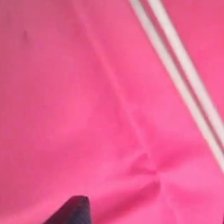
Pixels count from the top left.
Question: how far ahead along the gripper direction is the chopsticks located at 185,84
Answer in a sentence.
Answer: The along-axis distance from the fingertips to the chopsticks located at 185,84 works out to 10.8 centimeters.

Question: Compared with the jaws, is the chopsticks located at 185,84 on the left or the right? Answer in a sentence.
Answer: Compared with the jaws, the chopsticks located at 185,84 is off to the right.

